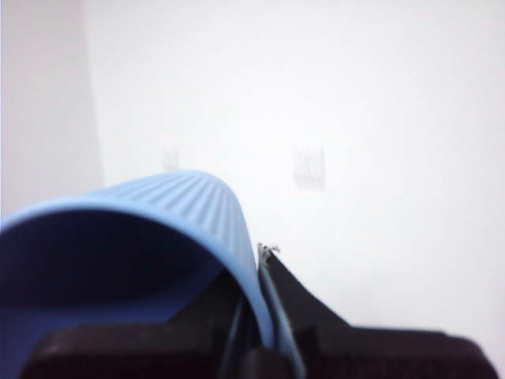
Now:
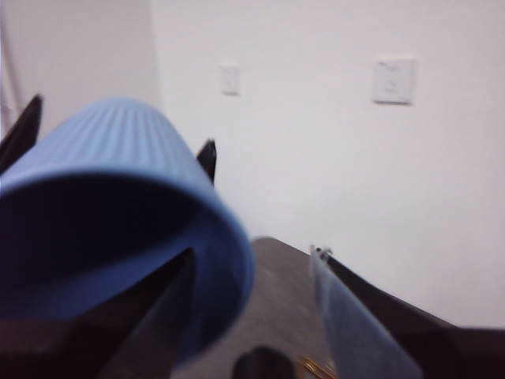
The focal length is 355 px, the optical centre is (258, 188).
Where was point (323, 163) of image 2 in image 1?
[257, 232]
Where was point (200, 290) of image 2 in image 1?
moved
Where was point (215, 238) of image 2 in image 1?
moved
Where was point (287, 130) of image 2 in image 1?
hidden
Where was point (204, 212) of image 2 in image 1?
moved
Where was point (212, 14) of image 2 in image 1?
[154, 102]
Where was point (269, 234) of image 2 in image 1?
hidden
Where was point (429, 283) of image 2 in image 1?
hidden
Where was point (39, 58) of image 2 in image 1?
out of view
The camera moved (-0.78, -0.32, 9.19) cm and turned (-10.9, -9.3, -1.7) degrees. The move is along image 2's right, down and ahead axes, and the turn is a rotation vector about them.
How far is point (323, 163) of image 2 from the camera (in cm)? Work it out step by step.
In image 1: (257, 232)
Lens distortion: small
Without the rotation = (257, 232) rotated by (10.9, 9.3, 1.7) degrees = (315, 165)
Shift in x = 315 − 323 = -8 px, too small to triangulate
Depth by eye ≈ 91.3 cm
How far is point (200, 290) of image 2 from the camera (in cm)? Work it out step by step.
In image 1: it moved, so can't triangulate
Depth by eye ≈ 13.2 cm
